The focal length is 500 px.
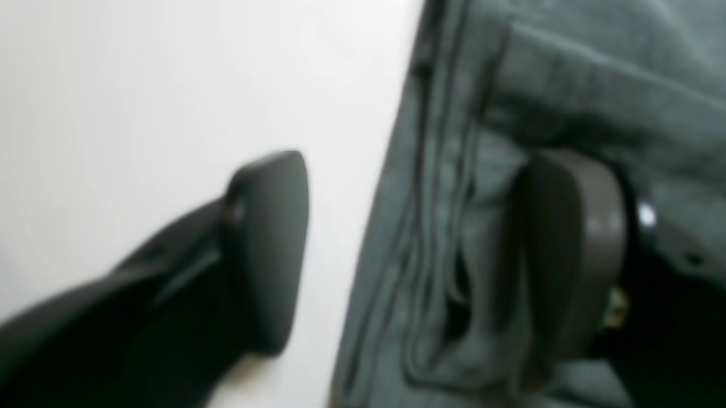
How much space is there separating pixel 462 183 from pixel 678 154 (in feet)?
0.17

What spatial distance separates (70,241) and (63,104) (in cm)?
3.0

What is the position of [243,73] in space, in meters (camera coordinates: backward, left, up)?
(-0.112, 0.025, 0.028)

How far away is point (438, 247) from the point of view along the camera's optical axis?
106mm

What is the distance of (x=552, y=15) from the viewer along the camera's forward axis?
0.10 metres

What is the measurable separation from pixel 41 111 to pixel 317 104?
5.8cm

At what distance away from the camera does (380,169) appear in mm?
109

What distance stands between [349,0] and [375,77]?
0.02 meters

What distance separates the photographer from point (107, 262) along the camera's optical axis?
0.388 feet

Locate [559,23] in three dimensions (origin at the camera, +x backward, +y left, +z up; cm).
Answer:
(-9.9, -4.1, 3.8)

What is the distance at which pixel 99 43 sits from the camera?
0.11 meters

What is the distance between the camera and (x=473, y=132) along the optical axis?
104 mm

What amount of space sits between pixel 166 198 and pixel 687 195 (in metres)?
0.12

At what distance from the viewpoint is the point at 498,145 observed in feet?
0.34

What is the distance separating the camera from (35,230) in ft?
0.39

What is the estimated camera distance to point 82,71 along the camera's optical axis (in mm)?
112

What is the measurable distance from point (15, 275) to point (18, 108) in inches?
1.45

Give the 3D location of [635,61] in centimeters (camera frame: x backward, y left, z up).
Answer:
(-10.2, -6.0, 3.1)
